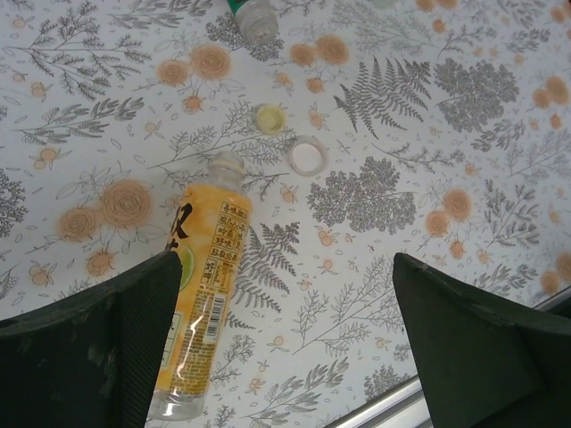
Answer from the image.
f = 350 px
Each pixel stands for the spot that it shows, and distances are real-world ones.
Euclidean point column 355, row 102–point column 134, row 41: 0.245 m
point column 368, row 251 z-depth: 0.372 m
point column 355, row 102 depth (from camera): 0.407 m
point column 517, row 67-point column 439, row 216 closer to camera: point column 439, row 216
distance camera to point column 498, row 228: 0.429 m
point column 368, row 251 to point column 517, row 67 dist: 0.378 m
camera range to point column 134, row 41: 0.347 m
point column 337, row 145–point column 498, row 228 distance: 0.230 m
